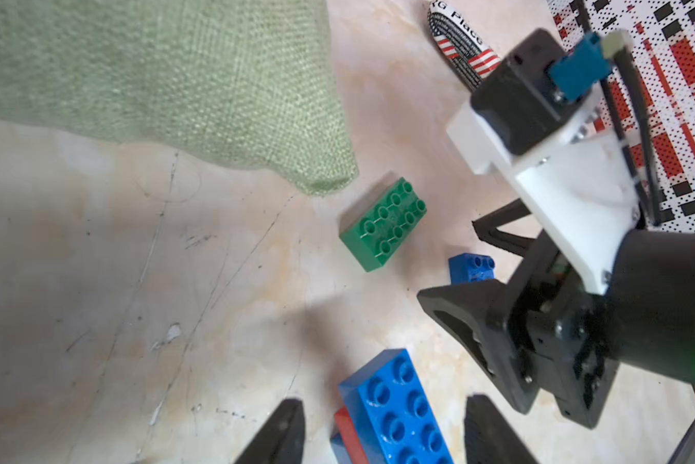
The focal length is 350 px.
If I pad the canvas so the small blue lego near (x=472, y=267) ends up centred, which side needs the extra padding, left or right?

right

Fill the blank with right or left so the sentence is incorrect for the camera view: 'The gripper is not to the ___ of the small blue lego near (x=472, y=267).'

left

